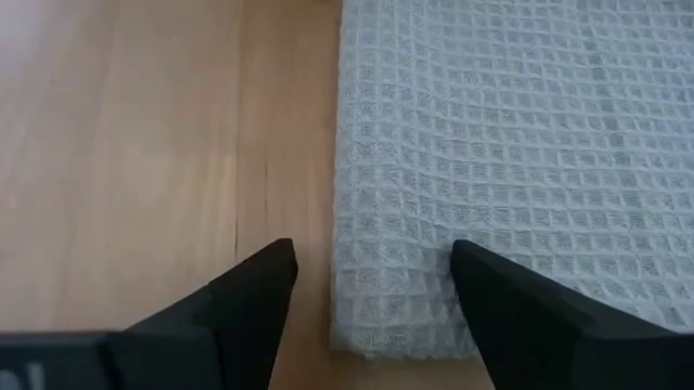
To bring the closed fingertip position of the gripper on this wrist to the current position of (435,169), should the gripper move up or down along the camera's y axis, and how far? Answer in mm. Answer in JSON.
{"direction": "up", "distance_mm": 27}

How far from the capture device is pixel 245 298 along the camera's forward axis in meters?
0.07

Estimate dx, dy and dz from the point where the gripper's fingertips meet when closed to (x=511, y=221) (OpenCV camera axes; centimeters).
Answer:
(4.3, -1.0, 0.6)

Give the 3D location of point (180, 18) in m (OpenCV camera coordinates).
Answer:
(-0.060, -0.063, 0.125)

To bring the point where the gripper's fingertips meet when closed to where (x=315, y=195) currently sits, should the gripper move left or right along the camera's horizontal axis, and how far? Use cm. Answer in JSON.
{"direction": "left", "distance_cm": 2.1}

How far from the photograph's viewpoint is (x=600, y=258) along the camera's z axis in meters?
0.12

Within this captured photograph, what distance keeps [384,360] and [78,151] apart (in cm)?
11.1

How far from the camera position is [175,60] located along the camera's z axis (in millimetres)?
122

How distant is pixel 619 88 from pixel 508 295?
0.368ft

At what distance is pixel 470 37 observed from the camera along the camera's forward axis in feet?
0.45

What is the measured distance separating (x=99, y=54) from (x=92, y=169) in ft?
0.14

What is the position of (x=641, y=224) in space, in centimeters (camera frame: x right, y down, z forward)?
(9.9, 1.0, 11.9)

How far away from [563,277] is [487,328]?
43 millimetres

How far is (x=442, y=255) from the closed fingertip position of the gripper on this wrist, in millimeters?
19

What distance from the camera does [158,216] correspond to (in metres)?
0.10

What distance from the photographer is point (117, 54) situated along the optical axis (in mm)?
119

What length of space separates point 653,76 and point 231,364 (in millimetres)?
182

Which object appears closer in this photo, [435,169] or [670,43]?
[435,169]

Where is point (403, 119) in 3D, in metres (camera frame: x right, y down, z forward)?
(0.019, -0.026, 0.121)

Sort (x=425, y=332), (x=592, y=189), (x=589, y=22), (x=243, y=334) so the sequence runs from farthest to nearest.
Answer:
(x=589, y=22)
(x=592, y=189)
(x=425, y=332)
(x=243, y=334)

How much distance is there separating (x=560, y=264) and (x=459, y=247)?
0.122ft

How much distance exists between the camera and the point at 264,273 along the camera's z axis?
0.08 metres

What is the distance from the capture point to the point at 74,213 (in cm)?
10.1

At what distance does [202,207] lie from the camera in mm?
108

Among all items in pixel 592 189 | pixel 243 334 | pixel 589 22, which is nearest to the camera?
pixel 243 334

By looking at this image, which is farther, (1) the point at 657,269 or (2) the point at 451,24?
(2) the point at 451,24
